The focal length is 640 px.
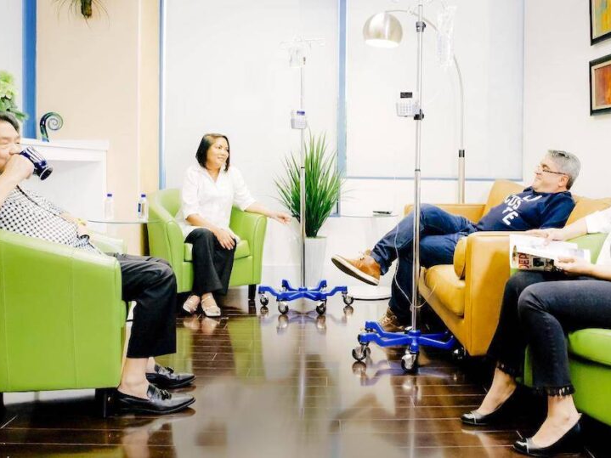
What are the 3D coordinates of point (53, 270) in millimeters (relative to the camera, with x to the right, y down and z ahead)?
(-872, 145, 2284)

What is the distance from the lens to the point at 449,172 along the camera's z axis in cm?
497

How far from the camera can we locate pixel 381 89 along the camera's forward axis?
16.2 ft

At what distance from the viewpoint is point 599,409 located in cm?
208

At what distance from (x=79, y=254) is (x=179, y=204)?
245 cm

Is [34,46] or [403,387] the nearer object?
[403,387]

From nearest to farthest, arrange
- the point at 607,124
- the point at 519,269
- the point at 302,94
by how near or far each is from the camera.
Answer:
the point at 519,269 < the point at 607,124 < the point at 302,94

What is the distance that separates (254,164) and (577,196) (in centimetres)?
255

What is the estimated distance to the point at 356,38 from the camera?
4946mm

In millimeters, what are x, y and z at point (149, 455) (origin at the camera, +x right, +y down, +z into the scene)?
(-501, 734, 2106)

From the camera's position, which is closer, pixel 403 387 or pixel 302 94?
pixel 403 387

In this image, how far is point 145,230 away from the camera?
4.66 meters

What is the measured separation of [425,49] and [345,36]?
63 centimetres

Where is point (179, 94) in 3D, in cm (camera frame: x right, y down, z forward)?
(-97, -104, 505)

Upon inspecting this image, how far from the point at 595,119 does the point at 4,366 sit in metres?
3.25

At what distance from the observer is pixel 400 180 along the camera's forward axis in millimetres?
4986

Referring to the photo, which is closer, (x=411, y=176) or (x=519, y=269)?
(x=519, y=269)

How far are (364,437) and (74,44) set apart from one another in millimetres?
3550

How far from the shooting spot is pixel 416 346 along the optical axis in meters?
2.98

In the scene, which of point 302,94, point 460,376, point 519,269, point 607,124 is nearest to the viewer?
point 519,269

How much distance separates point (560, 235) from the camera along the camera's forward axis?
9.14 feet

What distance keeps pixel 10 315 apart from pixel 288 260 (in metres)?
2.96

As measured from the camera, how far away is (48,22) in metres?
4.53
